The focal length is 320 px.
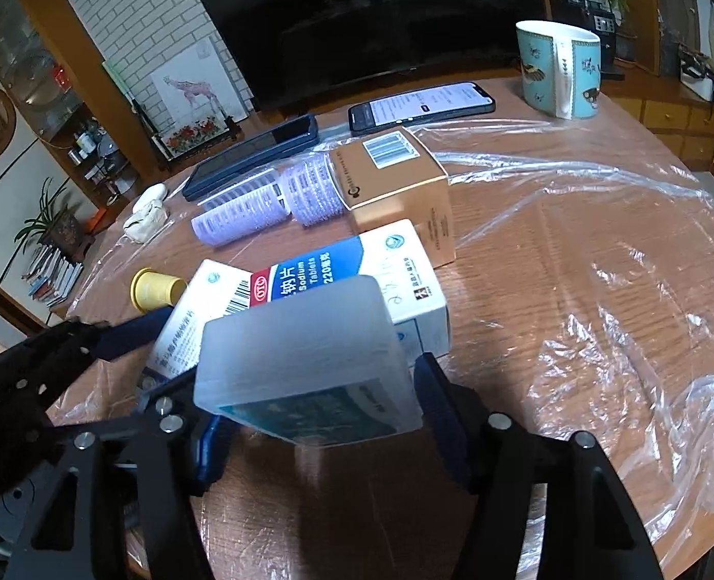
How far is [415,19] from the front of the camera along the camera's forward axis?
2.611 feet

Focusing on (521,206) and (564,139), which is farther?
(564,139)

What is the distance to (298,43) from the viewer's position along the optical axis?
85.7 centimetres

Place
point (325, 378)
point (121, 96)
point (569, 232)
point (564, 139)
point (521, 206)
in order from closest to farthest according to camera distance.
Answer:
point (325, 378) → point (569, 232) → point (521, 206) → point (564, 139) → point (121, 96)

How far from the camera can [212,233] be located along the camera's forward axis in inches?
8.40

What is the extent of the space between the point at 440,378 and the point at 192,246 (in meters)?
0.24

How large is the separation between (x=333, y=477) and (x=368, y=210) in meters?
0.12

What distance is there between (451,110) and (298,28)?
0.98 metres

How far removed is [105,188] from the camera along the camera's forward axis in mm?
1427

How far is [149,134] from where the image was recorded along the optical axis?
130.5 cm

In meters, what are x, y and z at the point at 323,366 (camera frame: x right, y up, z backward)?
(-0.008, -0.019, -0.077)

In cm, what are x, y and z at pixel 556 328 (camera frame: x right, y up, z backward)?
(9.4, -1.8, -12.7)

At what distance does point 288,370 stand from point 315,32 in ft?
3.92

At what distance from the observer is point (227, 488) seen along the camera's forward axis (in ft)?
0.41

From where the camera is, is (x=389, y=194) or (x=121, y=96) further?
(x=121, y=96)

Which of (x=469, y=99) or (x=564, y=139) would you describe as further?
(x=469, y=99)

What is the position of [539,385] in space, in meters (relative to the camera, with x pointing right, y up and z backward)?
(0.080, -0.041, -0.116)

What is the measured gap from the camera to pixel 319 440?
0.11 m

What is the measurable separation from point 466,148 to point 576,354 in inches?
6.75

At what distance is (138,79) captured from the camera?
1.11 m

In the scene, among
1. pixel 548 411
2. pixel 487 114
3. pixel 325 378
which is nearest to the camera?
pixel 325 378

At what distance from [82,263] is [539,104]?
1812 mm

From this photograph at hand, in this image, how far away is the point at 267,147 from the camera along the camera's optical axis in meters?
0.28
